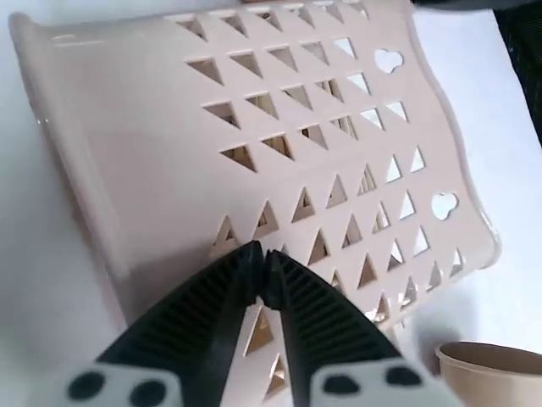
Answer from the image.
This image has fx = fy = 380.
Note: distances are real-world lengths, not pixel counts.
[request] How far from point [281, 205] is point [384, 209]? Don't use digits.
[reply] Six centimetres.
[request] In terms of distance from the camera, does point [113, 167] exceed point [384, 209]? Write 1 for yes and 0 for no.
[reply] 0
[request] Depth to point [508, 176], please. Don't use digits.
[reply] Twenty-eight centimetres.
[request] Guess how far point [207, 191] is from the lens. Don't use digits.
[reply] Fifteen centimetres.
[request] For point [164, 305] and point [281, 205], which is farther from the camera?
[reply] Point [281, 205].
